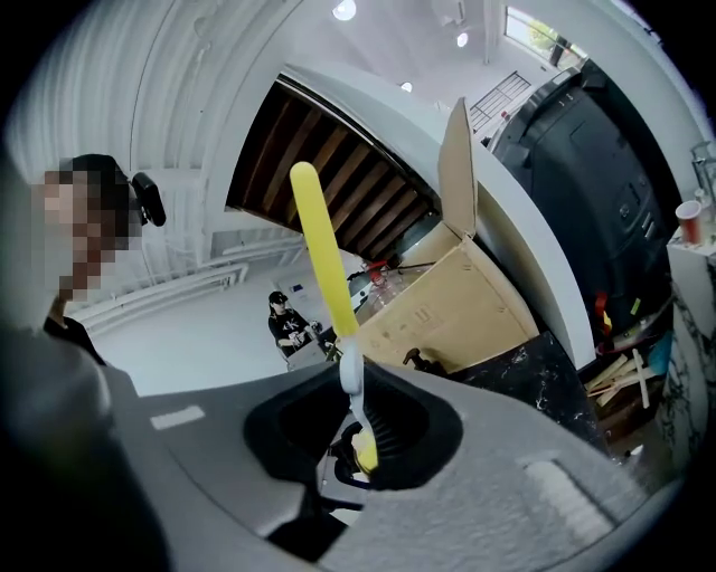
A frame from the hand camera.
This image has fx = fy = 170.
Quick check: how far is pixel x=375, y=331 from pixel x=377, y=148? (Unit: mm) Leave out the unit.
1642

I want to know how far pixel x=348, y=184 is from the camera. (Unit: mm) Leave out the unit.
1641

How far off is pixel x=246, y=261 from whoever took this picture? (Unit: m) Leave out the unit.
2.158

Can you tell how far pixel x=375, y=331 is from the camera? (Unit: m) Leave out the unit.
0.446

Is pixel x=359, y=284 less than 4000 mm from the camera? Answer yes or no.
Yes.

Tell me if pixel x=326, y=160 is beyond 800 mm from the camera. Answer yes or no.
Yes.

